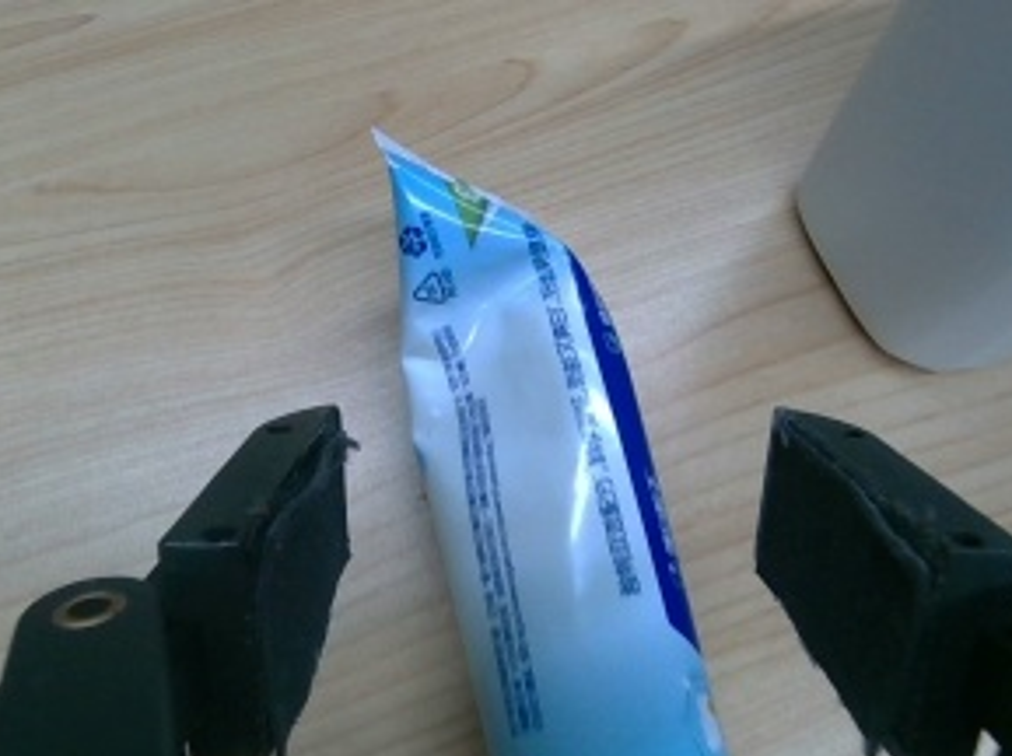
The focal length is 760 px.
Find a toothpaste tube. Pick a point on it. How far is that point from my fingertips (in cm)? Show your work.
Where the fingertips would meet: at (548, 471), depth ≈ 11.4 cm
Toothpaste tube: at (527, 428), depth ≈ 14.8 cm
Forward = object depth - fingertip depth = 14.8 - 11.4 = 3.4 cm
Right of the fingertips ≈ -0.1 cm
Down from the fingertips ≈ -0.6 cm
Distance = √(forward² + right² + down²) = √(3.4² + (-0.1)² + (-0.6)²) = 3.5 cm
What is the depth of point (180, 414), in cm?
17.8
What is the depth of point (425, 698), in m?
0.157
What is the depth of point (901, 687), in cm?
7.3
